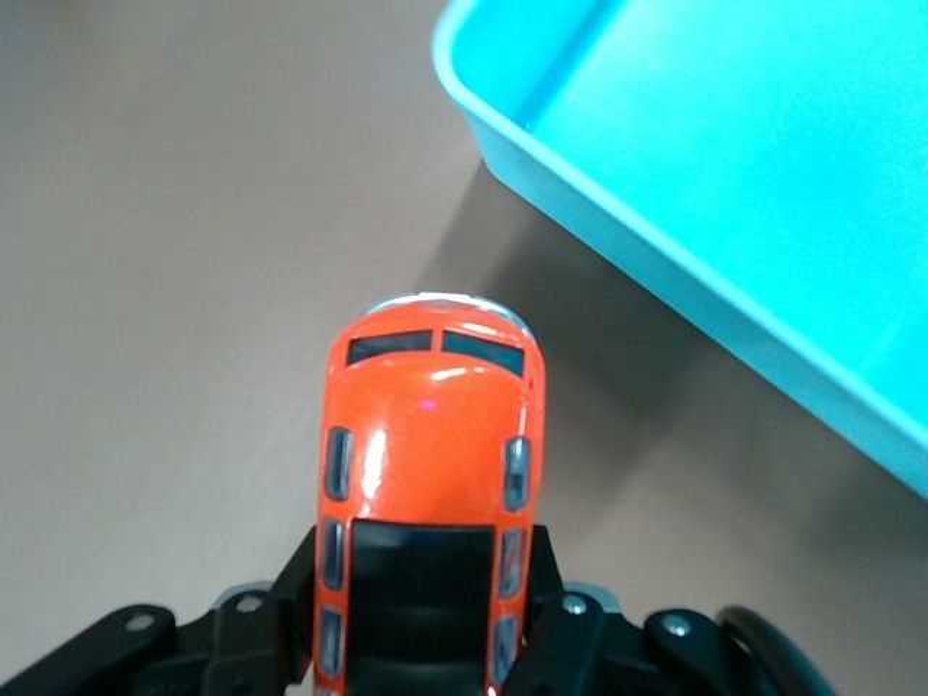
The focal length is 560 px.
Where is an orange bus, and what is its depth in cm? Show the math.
Pixel: (432, 413)
Edges: (320, 491), (536, 500)
Size in pixels = sqrt((536 - 320)^2 + (500 - 491)^2) = 216 px
Actual size ≈ 4.3 cm
Distance = focal length * actual size / size in pixels = 560 * 4.3 / 216 = 11.1 cm
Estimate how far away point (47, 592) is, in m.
0.26
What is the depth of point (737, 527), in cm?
23.7
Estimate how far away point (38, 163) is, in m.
0.24
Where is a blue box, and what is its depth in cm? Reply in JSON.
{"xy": [732, 148], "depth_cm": 22.6}
